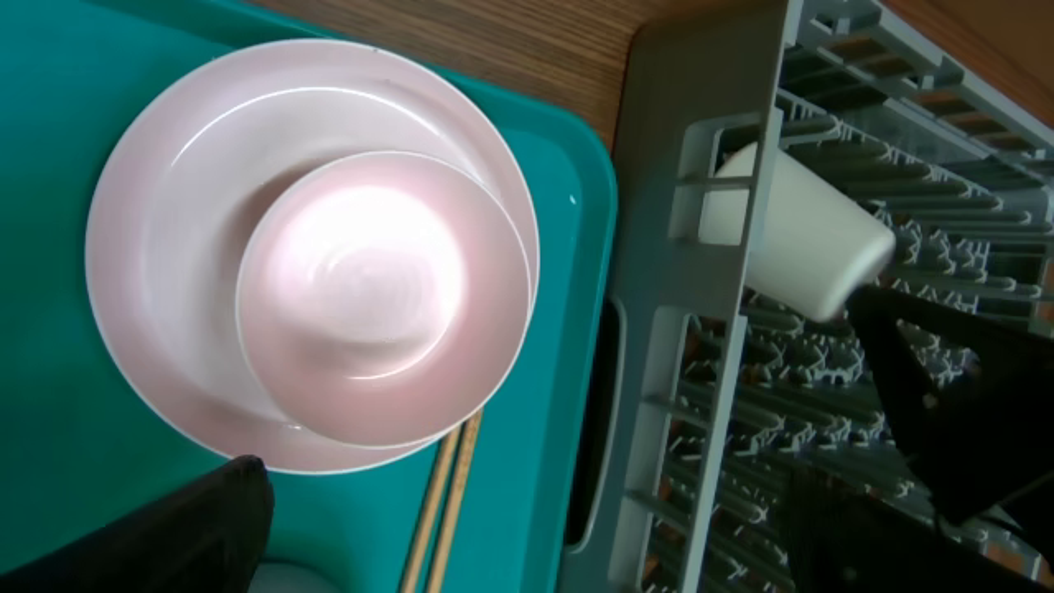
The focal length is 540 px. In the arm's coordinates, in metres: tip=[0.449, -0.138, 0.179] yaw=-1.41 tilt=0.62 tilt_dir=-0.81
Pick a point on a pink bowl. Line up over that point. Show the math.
Pink bowl: pixel (386, 303)
Where the gripper would land: (334, 330)
Gap right in the image: about 0.024 m
Gap up in the image: about 0.010 m
Image right, in the arm's axes = (cos(yaw), sin(yaw)) = (cos(-1.41), sin(-1.41)) = (0.160, -0.987)
Image up, in the arm's axes = (-sin(yaw), cos(yaw)) = (0.987, 0.160)
Move = gap right * image right + gap up * image up = 0.024 * (0.160, -0.987) + 0.010 * (0.987, 0.160) = (0.014, -0.022) m
New position = tip + move = (0.449, -0.138) + (0.014, -0.022) = (0.463, -0.160) m
Length of the move = sqrt(0.014^2 + (-0.022)^2) = 0.026 m
Lined up to begin with (within 0.02 m)? 0.026 >= 0.02, so no
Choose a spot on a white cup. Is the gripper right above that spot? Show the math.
White cup: pixel (825, 252)
Where the gripper would land: (334, 330)
Gap right in the image: about 0.211 m
Gap up in the image: about 0.037 m
Image right, in the arm's axes = (cos(yaw), sin(yaw)) = (cos(-1.41), sin(-1.41)) = (0.160, -0.987)
Image up, in the arm's axes = (-sin(yaw), cos(yaw)) = (0.987, 0.160)
Move = gap right * image right + gap up * image up = 0.211 * (0.160, -0.987) + 0.037 * (0.987, 0.160) = (0.070, -0.202) m
New position = tip + move = (0.449, -0.138) + (0.070, -0.202) = (0.519, -0.340) m
Length of the move = sqrt(0.070^2 + (-0.202)^2) = 0.214 m
Lined up (within 0.02 m)? 0.214 >= 0.02, so no
